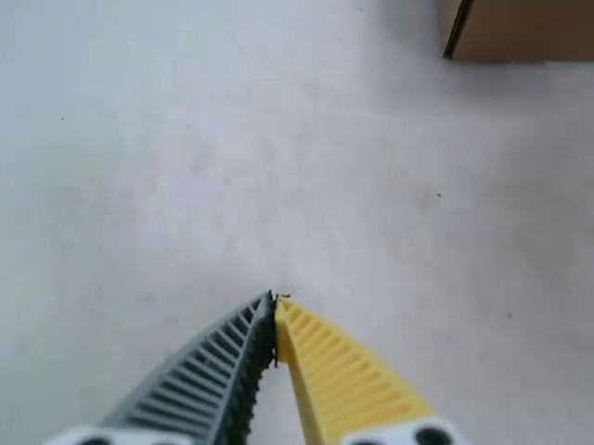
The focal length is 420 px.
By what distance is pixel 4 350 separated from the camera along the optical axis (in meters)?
0.168

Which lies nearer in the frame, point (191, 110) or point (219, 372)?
point (219, 372)

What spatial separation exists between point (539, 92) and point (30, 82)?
24.7cm

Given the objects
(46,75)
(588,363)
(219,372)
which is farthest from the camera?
(46,75)

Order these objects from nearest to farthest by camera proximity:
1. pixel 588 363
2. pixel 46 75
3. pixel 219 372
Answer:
pixel 219 372 < pixel 588 363 < pixel 46 75

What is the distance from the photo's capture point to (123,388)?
16.1 centimetres

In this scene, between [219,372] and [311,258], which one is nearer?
[219,372]

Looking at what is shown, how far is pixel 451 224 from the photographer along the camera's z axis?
0.174 metres

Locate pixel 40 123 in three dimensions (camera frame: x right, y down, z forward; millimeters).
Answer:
(-125, -49, 204)

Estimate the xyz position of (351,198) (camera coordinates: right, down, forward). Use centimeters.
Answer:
(2.3, -1.1, 18.1)

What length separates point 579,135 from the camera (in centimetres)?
18.2

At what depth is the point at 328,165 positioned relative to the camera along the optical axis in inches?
7.35

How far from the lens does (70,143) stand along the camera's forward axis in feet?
0.655

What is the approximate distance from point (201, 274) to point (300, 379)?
0.086m

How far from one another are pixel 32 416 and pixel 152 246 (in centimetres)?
7.8

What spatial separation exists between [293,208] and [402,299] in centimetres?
5.9

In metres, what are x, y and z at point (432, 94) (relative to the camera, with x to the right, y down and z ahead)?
(0.062, -0.060, 0.195)

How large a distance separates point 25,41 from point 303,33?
0.487 ft

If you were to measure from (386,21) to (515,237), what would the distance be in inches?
4.81

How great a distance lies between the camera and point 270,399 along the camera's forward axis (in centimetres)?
15.6

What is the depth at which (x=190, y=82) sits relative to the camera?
20.7cm

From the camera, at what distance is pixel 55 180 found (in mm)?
193
